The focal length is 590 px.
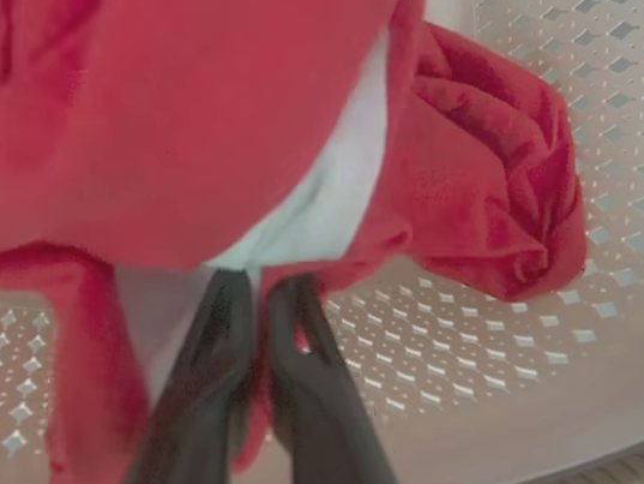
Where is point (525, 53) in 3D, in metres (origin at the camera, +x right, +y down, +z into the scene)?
(0.072, -0.067, 0.212)

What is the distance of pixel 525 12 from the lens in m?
0.211

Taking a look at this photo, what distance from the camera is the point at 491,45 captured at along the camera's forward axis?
222mm

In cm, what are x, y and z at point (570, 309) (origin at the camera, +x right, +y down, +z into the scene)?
(7.4, 2.0, 18.4)

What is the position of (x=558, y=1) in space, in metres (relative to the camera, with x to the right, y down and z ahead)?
(0.079, -0.081, 0.201)

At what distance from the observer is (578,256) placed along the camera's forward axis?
18.7 centimetres

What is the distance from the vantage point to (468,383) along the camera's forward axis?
175 millimetres

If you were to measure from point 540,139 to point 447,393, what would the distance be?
0.276 ft

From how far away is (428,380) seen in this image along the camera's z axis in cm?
17.7

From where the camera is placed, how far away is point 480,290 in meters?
0.198

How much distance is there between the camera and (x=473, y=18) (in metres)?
0.227

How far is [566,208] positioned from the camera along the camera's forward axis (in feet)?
0.618

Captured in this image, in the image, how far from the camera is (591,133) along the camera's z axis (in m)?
0.194
